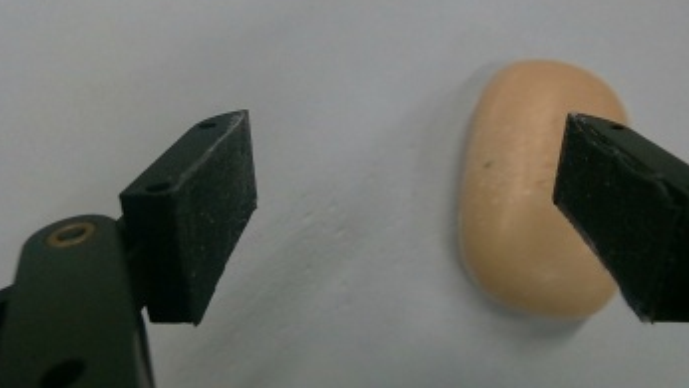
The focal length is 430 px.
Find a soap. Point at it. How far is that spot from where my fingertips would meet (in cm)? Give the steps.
Where the fingertips would meet: pixel (397, 130), depth: about 10.8 cm
Soap: pixel (532, 263), depth: about 13.0 cm
Ahead = object depth - fingertip depth = 13.0 - 10.8 = 2.2 cm
Right of the fingertips: about 4.2 cm
Down from the fingertips: about 3.9 cm
Distance = sqrt(ahead^2 + right^2 + down^2) = sqrt(2.2^2 + 4.2^2 + 3.9^2) = 6.1 cm
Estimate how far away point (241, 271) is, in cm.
14.1
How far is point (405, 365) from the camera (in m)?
0.13
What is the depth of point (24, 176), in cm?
14.6
